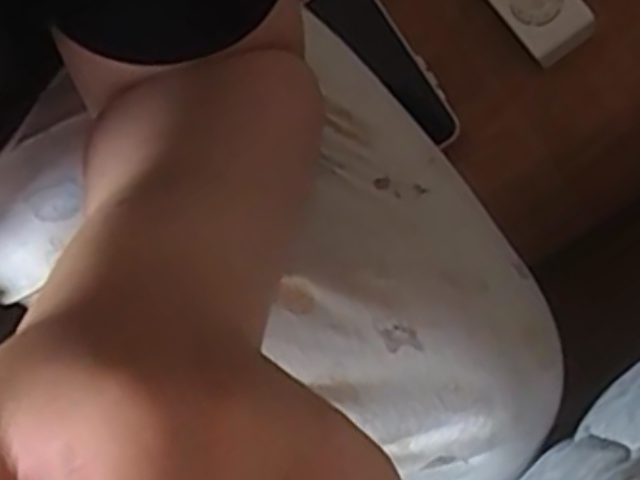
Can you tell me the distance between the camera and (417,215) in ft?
1.44

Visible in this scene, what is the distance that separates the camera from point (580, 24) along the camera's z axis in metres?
0.59

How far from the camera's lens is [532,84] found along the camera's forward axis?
606mm

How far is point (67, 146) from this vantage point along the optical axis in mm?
464

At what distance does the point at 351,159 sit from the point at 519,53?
0.699ft

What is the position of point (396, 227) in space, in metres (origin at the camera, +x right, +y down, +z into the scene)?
(0.037, -0.006, 0.433)

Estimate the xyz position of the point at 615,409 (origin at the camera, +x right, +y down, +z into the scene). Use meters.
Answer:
(0.130, 0.075, 0.394)

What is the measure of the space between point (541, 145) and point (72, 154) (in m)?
0.31

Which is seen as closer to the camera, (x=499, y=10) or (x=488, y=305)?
(x=488, y=305)

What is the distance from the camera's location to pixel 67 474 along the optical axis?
5.67 inches

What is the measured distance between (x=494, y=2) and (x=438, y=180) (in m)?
0.21

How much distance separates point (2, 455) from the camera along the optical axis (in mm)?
156

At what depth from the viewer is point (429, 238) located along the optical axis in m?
0.43

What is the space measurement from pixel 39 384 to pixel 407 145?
0.33 meters

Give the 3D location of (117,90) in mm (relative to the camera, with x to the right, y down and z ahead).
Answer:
(-82, -61, 378)

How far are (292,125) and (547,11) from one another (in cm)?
30.4

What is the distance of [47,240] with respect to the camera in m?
0.47

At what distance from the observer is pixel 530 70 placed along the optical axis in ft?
1.98
